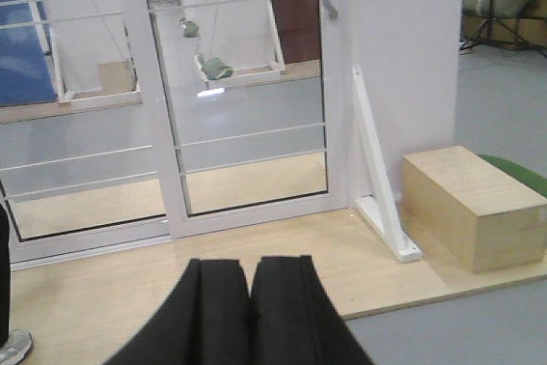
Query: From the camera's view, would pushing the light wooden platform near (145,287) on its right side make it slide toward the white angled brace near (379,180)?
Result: No.
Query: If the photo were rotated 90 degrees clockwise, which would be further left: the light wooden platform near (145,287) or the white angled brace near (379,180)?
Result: The light wooden platform.
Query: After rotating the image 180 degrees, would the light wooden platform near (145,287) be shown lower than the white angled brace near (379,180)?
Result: No.
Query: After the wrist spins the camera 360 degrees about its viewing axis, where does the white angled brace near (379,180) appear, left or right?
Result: Right.
